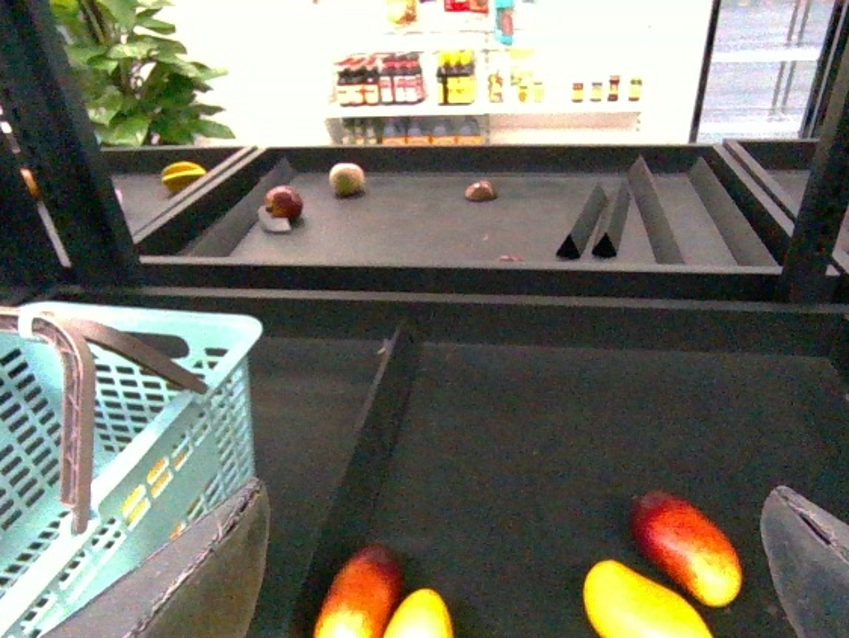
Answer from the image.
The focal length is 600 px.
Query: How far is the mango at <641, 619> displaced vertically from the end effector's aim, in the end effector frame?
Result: Moving 13.1 inches down aligns it.
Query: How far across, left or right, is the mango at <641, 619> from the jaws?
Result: Probably 5.0 inches to the right.
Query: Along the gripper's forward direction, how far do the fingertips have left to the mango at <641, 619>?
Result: Approximately 9.1 inches.
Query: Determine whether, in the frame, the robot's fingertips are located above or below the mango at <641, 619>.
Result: The robot's fingertips appear above the mango at <641, 619> in the frame.
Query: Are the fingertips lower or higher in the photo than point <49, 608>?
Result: The fingertips are higher in the photo.
